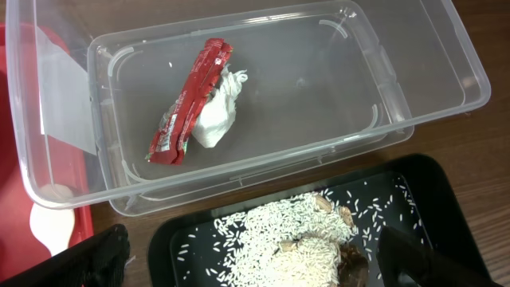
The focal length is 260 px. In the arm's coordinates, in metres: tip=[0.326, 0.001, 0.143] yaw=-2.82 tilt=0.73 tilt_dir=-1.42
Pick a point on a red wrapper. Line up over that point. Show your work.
Red wrapper: pixel (167, 148)
Spot straight below the gripper: (228, 227)
Error right in the picture ~ -0.054 m
Error up in the picture ~ 0.062 m
Picture right, in the arm's axes = (cos(yaw), sin(yaw)) = (cos(-2.82), sin(-2.82)) = (-0.949, -0.316)
Picture up, in the arm's axes = (-sin(yaw), cos(yaw)) = (0.316, -0.949)
Move = error right * picture right + error up * picture up = -0.054 * (-0.949, -0.316) + 0.062 * (0.316, -0.949) = (0.071, -0.042) m
New position = tip + move = (0.326, 0.001) + (0.071, -0.042) = (0.397, -0.041) m
Length of the move = sqrt(0.071**2 + (-0.042)**2) = 0.082 m
Lined up already (within 0.02 m)? 0.082 >= 0.02, so no
